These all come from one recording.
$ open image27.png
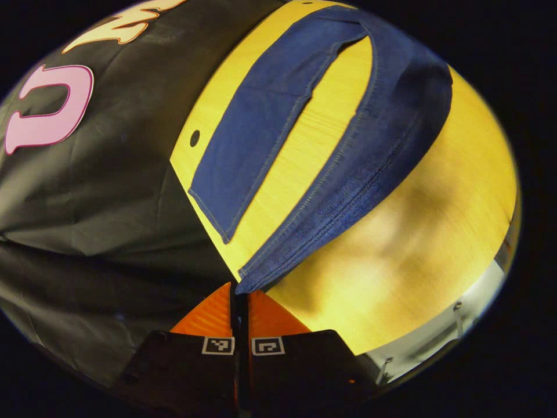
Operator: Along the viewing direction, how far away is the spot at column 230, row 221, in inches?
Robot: 11.5 in
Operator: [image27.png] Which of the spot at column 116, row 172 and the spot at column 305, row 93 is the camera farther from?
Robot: The spot at column 116, row 172
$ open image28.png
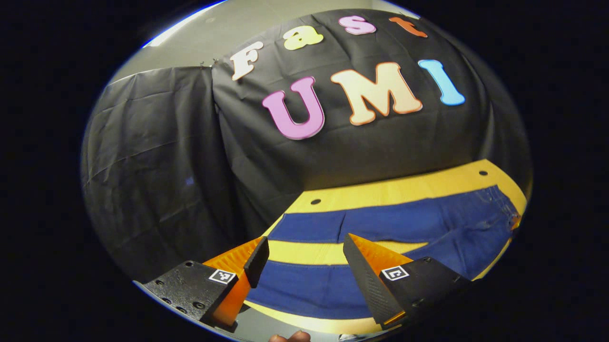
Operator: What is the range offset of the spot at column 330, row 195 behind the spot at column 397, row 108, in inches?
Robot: 9.0 in
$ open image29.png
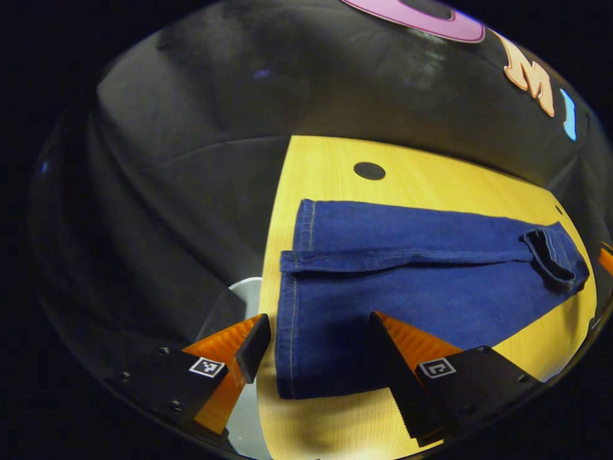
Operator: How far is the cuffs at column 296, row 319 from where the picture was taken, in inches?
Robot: 5.9 in
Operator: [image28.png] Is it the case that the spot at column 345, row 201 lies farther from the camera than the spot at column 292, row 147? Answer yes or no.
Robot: No
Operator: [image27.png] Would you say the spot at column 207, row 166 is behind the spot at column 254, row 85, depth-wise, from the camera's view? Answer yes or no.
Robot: Yes
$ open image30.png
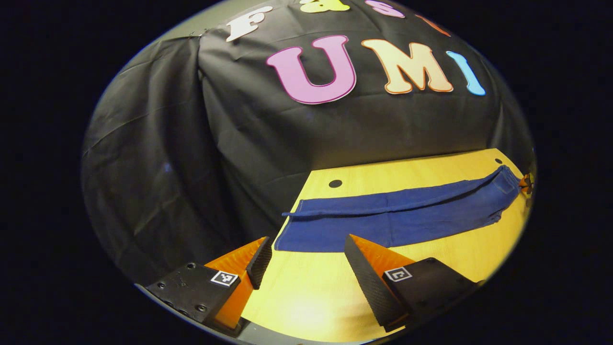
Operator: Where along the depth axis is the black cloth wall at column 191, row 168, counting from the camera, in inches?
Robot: 20.2 in
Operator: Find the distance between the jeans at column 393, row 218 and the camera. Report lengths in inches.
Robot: 13.1 in
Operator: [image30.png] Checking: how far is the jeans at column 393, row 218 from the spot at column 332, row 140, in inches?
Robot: 14.9 in
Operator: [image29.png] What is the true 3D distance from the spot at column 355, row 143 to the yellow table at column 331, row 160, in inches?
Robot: 3.3 in
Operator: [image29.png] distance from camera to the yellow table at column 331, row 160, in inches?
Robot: 11.7 in
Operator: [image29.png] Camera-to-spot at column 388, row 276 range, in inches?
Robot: 6.8 in
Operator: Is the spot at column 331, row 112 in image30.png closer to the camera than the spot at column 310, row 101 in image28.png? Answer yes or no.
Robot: Yes
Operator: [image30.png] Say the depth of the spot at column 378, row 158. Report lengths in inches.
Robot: 22.3 in
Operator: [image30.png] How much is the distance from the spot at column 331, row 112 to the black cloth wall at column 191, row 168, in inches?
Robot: 24.0 in
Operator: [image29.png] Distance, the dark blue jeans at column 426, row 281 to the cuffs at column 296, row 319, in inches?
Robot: 5.1 in
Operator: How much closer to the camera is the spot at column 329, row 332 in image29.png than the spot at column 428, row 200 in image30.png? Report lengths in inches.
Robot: 7.0 in
